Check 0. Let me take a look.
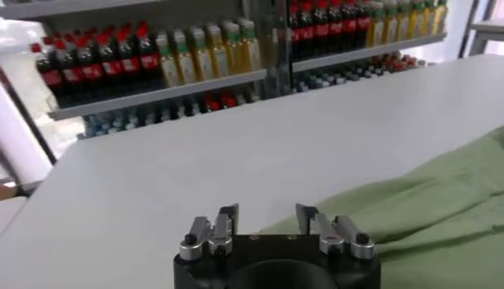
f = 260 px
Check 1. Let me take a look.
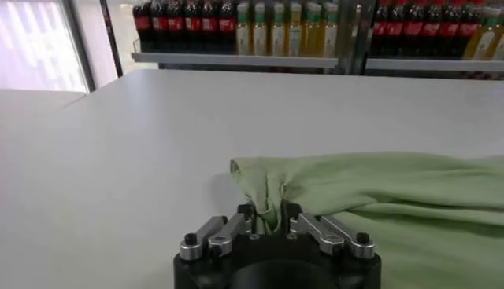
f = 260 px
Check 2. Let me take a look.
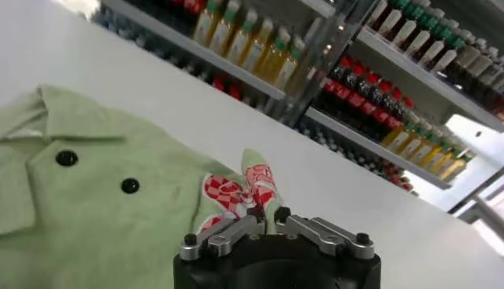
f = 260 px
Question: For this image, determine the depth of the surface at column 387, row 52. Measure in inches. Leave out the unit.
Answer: 39.5

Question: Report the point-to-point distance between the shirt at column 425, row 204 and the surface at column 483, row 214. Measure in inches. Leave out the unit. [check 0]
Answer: 2.3

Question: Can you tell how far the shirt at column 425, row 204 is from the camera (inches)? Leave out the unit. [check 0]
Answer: 12.6

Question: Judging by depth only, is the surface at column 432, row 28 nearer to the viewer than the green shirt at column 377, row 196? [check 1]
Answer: no

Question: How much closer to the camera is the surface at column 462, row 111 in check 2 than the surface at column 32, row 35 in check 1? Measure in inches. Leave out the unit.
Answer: 13.7

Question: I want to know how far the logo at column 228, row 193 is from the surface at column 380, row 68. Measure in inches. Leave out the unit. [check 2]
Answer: 52.3

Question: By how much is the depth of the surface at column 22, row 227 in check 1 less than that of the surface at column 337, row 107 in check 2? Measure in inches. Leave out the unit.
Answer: 35.3

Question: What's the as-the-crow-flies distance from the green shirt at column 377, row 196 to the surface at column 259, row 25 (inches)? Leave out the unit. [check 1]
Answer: 38.7

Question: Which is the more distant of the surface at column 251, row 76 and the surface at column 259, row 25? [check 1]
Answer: surface at column 259, row 25

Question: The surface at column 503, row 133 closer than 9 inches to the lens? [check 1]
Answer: no

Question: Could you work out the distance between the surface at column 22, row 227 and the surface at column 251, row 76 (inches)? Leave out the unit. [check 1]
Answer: 18.8

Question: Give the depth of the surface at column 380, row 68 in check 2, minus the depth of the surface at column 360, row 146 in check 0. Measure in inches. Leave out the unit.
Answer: 35.1

